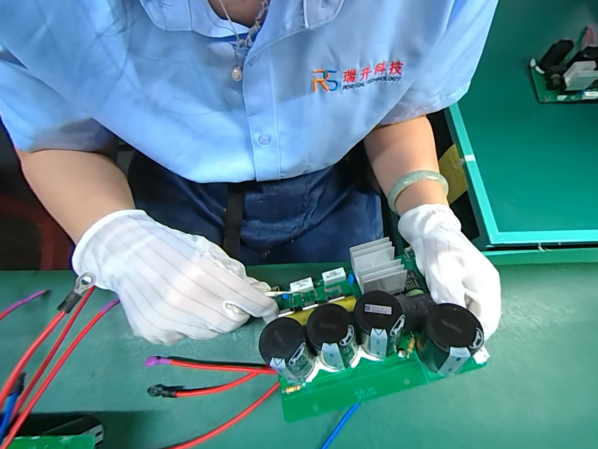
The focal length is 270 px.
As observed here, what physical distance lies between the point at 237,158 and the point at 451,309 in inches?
9.83

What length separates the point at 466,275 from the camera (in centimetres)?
23.0

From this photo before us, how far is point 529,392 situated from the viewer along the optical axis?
0.265 meters

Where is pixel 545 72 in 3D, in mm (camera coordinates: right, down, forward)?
(521, -322, 578)

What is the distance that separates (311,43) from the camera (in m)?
0.224

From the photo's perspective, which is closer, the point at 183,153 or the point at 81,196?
the point at 81,196

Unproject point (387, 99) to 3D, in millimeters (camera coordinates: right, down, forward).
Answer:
(88, -125, 273)

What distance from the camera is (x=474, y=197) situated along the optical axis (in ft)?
1.580

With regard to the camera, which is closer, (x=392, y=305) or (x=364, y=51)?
(x=392, y=305)

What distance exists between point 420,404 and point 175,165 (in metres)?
0.347

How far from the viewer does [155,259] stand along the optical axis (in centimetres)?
20.4

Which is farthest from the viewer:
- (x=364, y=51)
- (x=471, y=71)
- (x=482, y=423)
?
(x=471, y=71)

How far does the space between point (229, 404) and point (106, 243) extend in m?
0.177

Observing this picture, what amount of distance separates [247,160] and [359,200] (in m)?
0.238

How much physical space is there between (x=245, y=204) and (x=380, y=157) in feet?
0.655

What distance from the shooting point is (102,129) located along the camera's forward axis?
11.38 inches

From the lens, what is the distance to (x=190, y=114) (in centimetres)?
27.0

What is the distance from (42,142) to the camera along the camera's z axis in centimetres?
26.6

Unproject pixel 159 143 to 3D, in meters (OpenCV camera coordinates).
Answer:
(-0.142, -0.082, 0.280)

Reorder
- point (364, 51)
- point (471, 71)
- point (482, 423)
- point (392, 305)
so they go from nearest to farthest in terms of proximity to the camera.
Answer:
1. point (392, 305)
2. point (364, 51)
3. point (482, 423)
4. point (471, 71)

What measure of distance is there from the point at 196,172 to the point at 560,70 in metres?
0.741

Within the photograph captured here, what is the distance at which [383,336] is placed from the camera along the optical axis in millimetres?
186

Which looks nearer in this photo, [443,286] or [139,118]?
[443,286]
